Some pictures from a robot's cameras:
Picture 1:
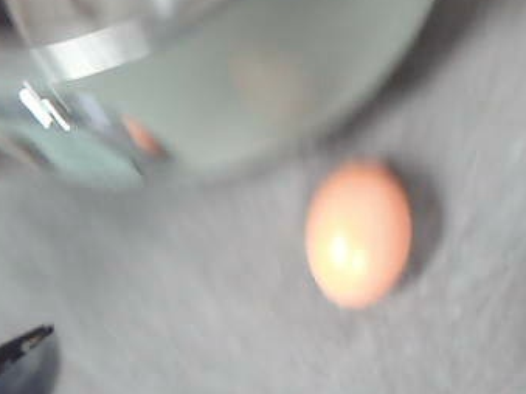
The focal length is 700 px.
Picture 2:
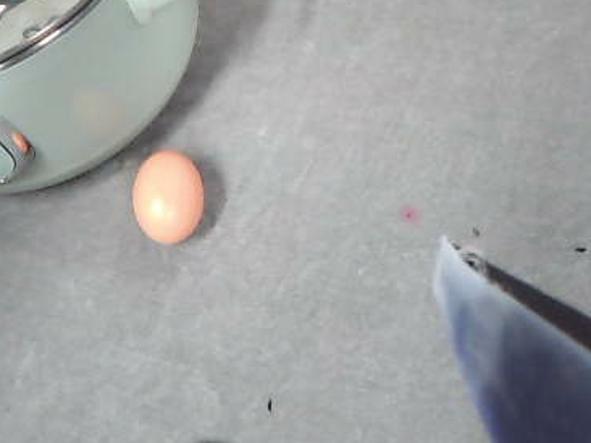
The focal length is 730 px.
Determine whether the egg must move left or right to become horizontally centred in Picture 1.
left
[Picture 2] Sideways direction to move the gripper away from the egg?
right
